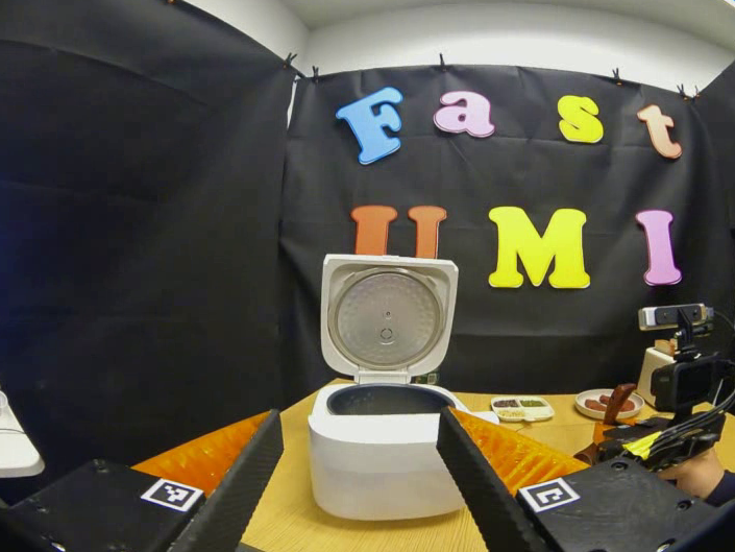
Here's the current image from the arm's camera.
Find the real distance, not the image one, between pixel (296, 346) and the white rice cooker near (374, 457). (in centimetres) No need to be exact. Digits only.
88
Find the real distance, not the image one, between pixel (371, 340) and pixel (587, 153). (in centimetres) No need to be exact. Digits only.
107
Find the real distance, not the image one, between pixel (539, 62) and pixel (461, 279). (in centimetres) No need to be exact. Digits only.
118
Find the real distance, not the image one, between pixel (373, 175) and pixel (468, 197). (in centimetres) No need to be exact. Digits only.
34
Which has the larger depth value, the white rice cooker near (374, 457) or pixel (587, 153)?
pixel (587, 153)
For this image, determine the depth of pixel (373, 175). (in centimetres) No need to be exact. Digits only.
113
